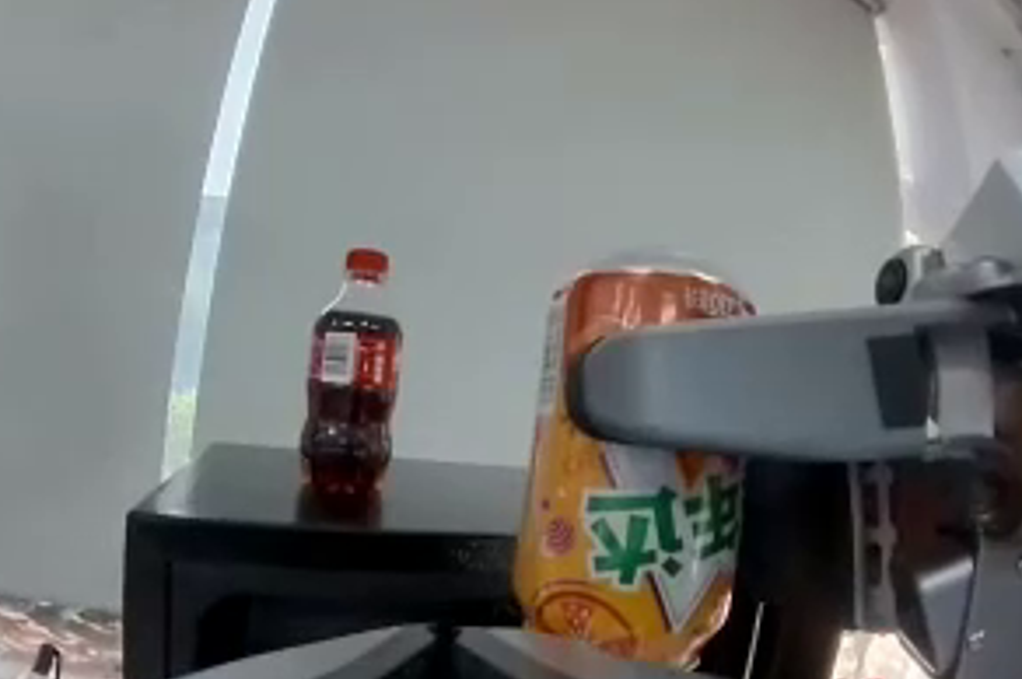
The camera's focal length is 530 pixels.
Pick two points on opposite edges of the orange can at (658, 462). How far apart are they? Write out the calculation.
True size: about 5.9 cm
Opposite edges: (532, 447), (741, 473)
Apparent size = sqrt((741 - 532)^2 + (473 - 447)^2) = 211 px
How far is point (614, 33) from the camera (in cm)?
96.6
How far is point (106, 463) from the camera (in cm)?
69.6
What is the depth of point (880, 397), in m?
0.095
